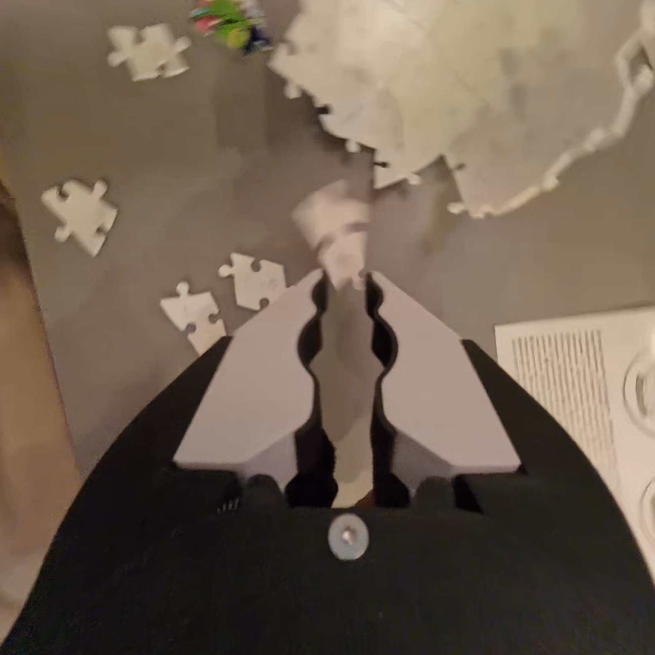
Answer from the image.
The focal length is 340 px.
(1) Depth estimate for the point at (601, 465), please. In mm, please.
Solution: The depth is 175mm.
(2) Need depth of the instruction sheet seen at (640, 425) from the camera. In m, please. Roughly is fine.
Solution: Estimated at 0.17m.
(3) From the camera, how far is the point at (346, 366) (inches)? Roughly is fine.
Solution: I'd estimate 7in.
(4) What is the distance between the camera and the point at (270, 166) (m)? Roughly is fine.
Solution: 0.18m or so.
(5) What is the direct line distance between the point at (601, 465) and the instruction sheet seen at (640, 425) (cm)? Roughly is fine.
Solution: They're about 3cm apart.
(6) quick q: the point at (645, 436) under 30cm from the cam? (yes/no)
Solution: yes
